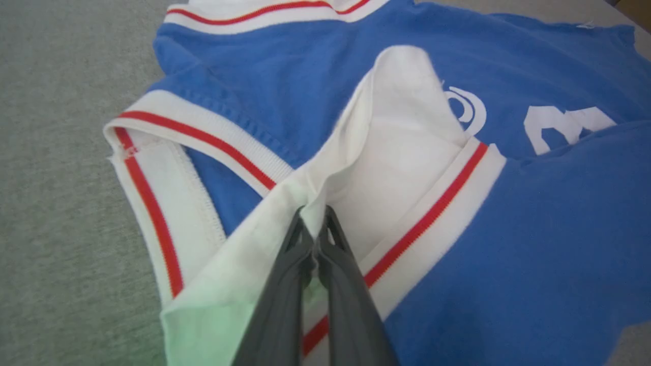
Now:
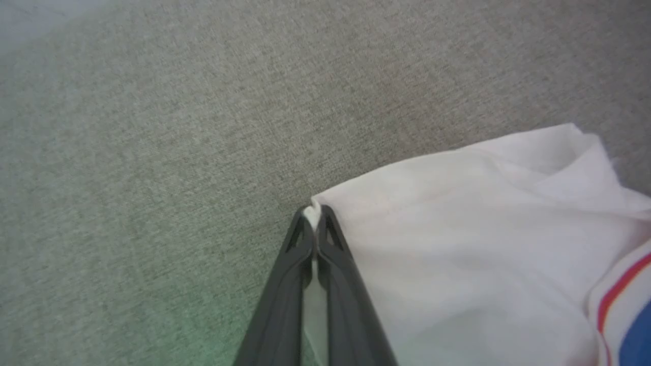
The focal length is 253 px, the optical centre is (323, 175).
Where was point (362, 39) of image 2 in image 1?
out of view
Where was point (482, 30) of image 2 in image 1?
out of view
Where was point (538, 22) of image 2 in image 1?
out of view
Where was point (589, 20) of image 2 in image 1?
out of view
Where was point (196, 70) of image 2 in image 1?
out of view
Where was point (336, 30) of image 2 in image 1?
out of view
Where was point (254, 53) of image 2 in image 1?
out of view
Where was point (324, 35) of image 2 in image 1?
out of view
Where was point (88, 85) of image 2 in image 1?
out of view
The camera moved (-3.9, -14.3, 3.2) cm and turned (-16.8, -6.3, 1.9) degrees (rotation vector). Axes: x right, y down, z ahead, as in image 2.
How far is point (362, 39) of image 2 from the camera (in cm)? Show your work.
Same point in image 1: out of view, so can't triangulate
Estimated depth ~ 12.5 cm
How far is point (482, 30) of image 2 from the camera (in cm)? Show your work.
Same point in image 1: out of view, so can't triangulate
Estimated depth ~ 12.7 cm
